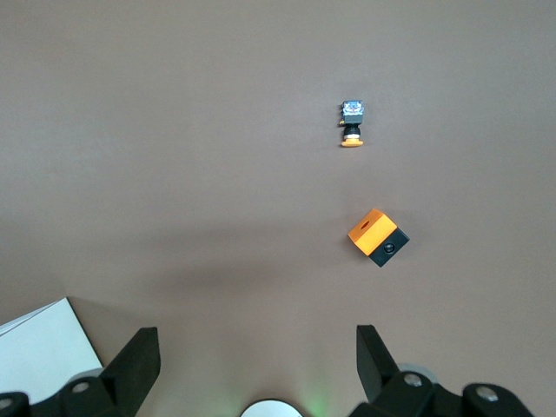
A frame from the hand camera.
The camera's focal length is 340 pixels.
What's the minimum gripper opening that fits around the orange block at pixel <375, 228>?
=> 7.0 centimeters
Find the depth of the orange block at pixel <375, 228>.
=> 56.8 centimeters
